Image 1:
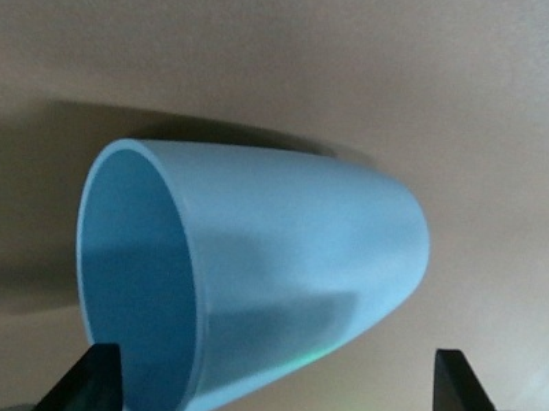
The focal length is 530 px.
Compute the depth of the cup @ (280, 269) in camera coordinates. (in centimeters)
13.7 centimeters
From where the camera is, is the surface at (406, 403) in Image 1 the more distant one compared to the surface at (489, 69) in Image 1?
yes
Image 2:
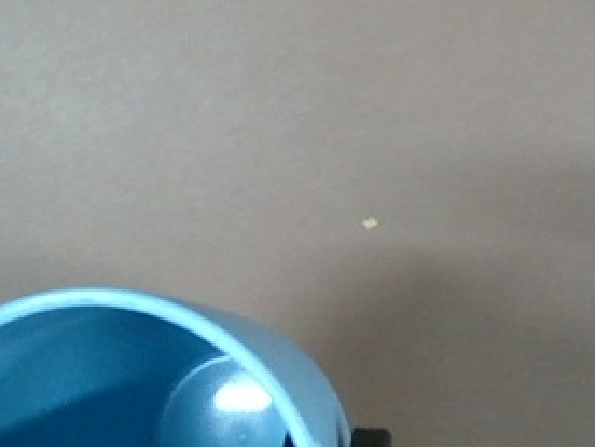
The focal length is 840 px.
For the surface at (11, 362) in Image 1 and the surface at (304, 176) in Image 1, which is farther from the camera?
the surface at (11, 362) in Image 1
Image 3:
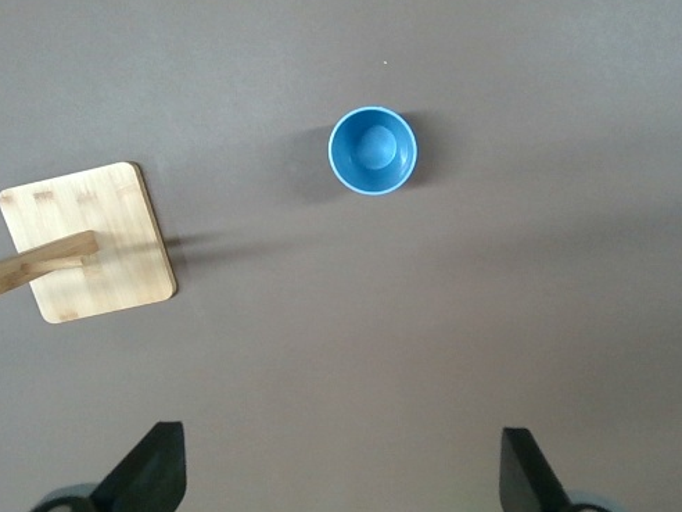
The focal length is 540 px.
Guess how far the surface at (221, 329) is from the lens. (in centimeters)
64.4 centimeters
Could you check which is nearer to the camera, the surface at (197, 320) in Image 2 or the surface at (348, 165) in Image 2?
the surface at (197, 320) in Image 2
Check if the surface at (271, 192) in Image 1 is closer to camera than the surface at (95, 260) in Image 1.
yes
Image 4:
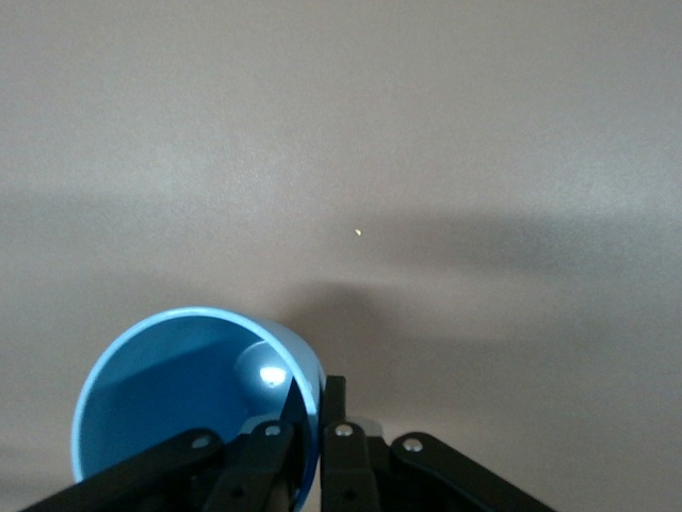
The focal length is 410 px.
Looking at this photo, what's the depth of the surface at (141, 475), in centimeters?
10.0 centimeters
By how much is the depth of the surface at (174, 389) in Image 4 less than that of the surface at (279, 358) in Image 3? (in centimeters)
47.6 centimeters
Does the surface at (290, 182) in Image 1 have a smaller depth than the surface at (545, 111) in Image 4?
yes
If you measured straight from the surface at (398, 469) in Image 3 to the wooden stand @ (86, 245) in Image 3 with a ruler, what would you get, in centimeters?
45.2 centimeters
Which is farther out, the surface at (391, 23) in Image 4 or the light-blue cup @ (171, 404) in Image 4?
the surface at (391, 23) in Image 4
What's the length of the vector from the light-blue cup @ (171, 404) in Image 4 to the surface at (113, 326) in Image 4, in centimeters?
9.7 centimeters
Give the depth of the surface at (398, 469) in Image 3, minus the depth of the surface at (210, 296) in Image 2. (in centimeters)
37.0 centimeters
